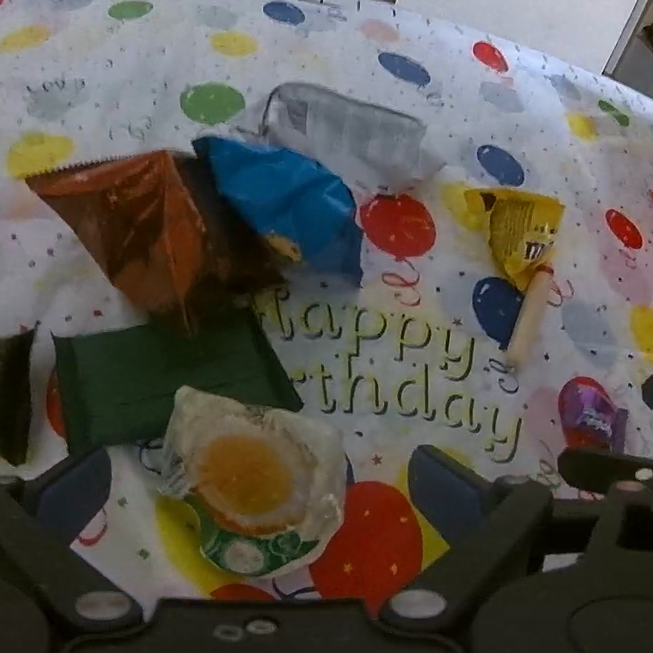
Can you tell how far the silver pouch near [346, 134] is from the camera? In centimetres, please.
28.5 centimetres
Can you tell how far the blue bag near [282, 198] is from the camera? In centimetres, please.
21.1 centimetres
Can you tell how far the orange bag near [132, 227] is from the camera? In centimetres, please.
19.8 centimetres
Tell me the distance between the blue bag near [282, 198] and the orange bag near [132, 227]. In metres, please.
0.061 metres
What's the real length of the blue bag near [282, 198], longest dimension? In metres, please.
0.081 metres
